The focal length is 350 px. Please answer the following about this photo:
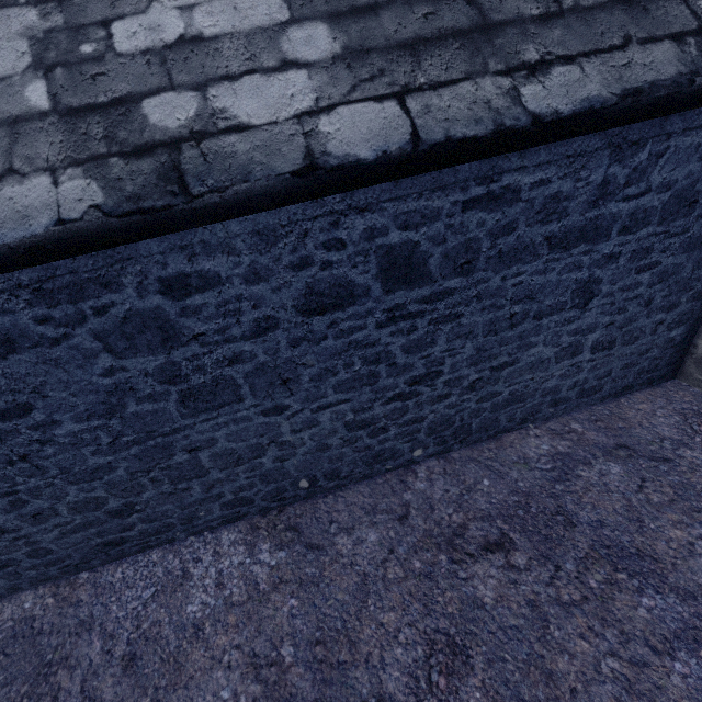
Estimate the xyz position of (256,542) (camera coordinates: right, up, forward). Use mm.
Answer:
(-877, -1769, 3244)

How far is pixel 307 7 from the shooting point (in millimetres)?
2066

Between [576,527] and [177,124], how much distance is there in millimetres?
3962

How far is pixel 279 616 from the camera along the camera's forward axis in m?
2.73

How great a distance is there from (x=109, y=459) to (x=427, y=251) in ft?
9.27

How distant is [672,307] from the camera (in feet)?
10.8

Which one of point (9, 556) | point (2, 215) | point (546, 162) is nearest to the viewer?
point (2, 215)

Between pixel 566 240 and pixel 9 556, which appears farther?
pixel 9 556

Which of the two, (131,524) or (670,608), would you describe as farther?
(131,524)

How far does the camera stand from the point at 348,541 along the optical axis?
3.11m

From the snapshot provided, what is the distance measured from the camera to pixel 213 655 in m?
2.60

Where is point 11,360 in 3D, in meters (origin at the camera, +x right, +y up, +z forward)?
(-2.06, -0.06, 2.13)

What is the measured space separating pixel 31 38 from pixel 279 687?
423cm

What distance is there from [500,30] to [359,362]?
2269mm

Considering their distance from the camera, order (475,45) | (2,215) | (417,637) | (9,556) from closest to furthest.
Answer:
1. (2,215)
2. (475,45)
3. (417,637)
4. (9,556)

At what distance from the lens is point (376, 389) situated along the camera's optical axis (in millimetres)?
2965

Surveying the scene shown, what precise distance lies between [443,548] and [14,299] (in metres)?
3.42

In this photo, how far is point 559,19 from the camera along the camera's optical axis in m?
2.13

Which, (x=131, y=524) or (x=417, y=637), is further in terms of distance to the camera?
(x=131, y=524)

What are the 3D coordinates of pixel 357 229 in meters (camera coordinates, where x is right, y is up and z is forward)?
(0.04, 0.76, 2.21)

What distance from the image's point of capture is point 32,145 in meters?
1.79

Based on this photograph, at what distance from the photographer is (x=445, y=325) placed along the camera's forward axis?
2777 mm

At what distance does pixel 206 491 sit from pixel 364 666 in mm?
1800
